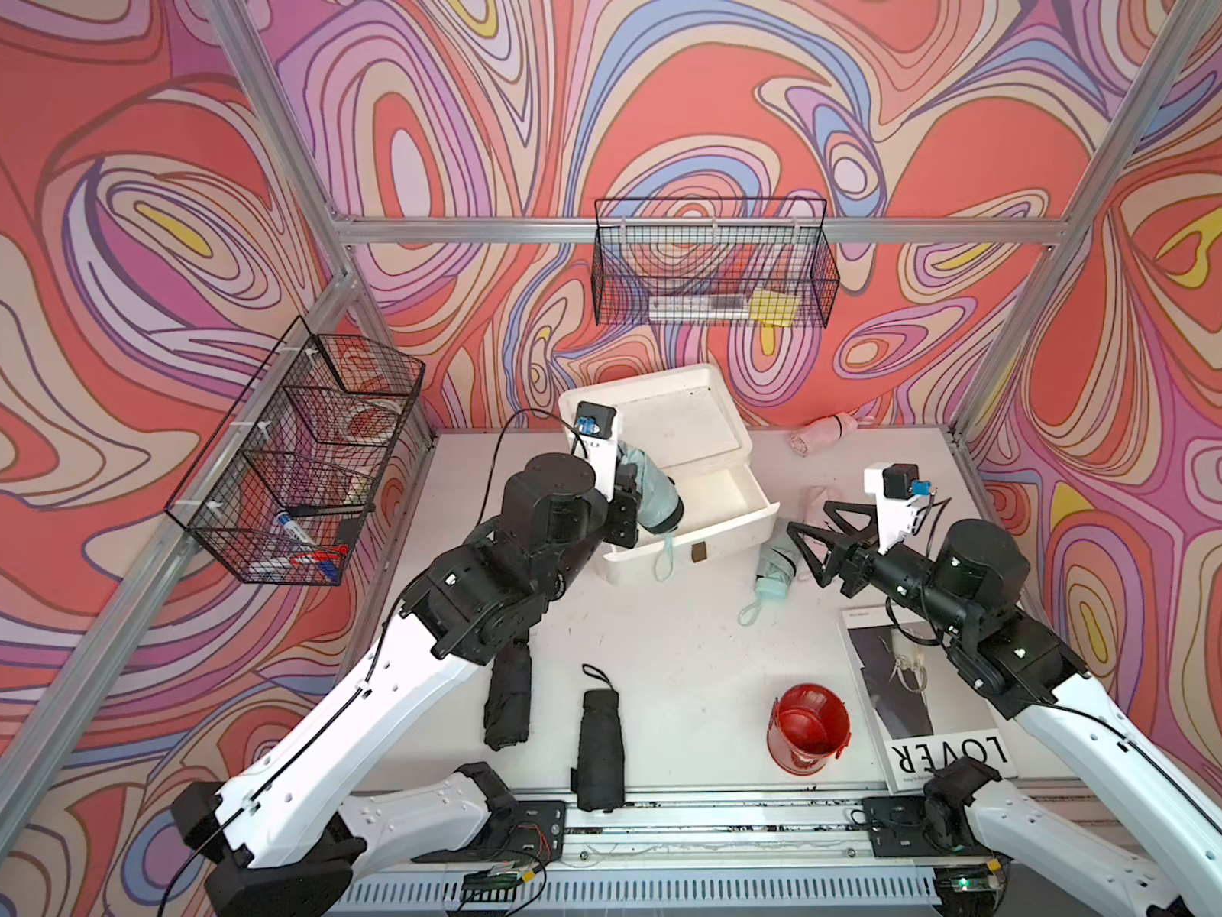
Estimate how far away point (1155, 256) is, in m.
0.77
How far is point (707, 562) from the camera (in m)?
0.82
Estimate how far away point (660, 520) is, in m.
0.71
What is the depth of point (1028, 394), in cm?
104.4
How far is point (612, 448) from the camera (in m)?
0.54
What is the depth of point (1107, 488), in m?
0.84
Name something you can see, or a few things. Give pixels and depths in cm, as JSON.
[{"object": "red metal bucket", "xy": [810, 724], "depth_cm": 83.3}]
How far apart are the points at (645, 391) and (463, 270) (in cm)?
39.2
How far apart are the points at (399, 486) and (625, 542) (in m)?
0.79
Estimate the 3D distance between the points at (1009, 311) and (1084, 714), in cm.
82.6
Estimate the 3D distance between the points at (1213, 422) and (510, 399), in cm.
113.7
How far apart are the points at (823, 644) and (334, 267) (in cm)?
102.6
